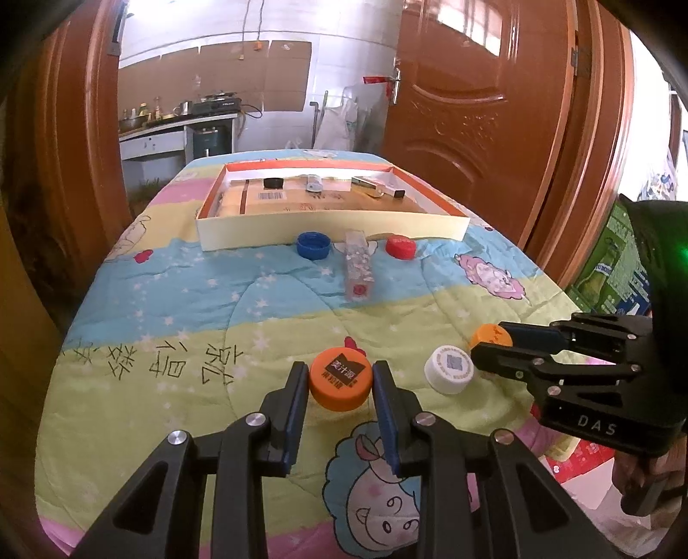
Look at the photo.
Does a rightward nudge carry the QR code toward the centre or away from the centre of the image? Away from the centre.
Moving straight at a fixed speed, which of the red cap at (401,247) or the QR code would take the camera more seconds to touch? The red cap.
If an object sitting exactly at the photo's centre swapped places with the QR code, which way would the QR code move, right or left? Left.
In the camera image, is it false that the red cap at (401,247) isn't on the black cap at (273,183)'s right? Yes.
